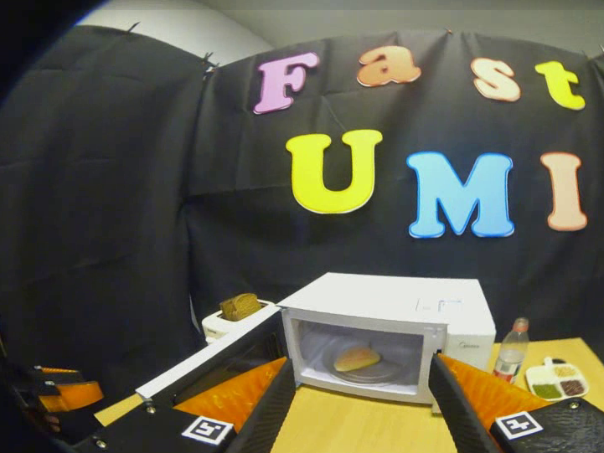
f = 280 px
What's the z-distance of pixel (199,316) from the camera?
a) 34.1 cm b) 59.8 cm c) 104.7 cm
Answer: c
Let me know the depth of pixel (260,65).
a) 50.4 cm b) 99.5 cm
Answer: b
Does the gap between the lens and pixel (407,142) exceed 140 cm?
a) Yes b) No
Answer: b
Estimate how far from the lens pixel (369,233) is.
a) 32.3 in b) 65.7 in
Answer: a
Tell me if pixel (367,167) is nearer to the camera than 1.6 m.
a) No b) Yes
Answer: b
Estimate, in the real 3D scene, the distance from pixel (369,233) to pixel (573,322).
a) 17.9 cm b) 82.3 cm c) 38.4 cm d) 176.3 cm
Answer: b
